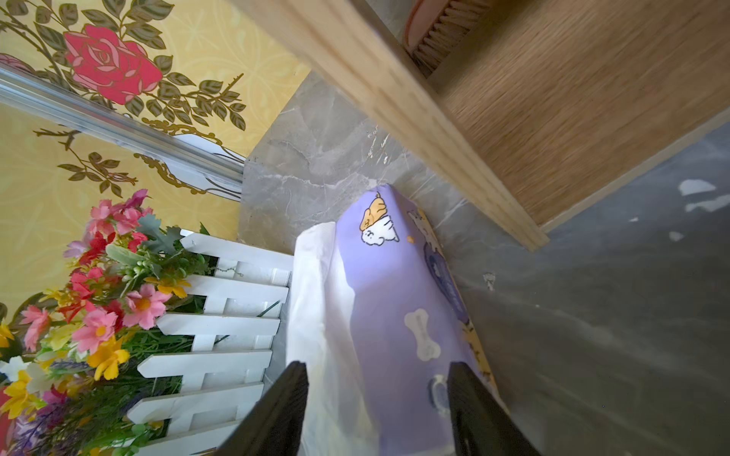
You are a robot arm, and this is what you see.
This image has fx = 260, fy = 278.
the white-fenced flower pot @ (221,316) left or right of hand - left
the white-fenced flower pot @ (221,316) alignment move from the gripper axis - left 16.1 centimeters / down 10.9 centimeters
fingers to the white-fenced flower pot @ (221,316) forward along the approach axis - 13.9 centimeters
